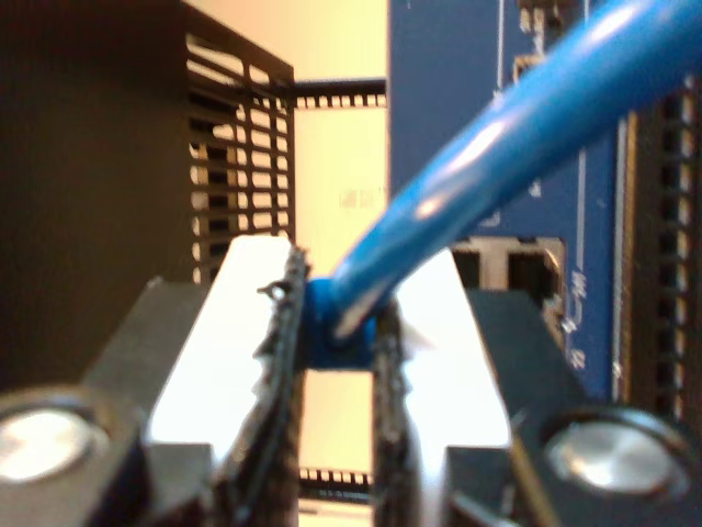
camera to the blue network switch at column 439, row 99 distance pls
0.142 meters
distance camera the surface at column 595, row 178
0.137 meters
Estimate the camera's range to the surface at column 121, row 348.
0.078 meters
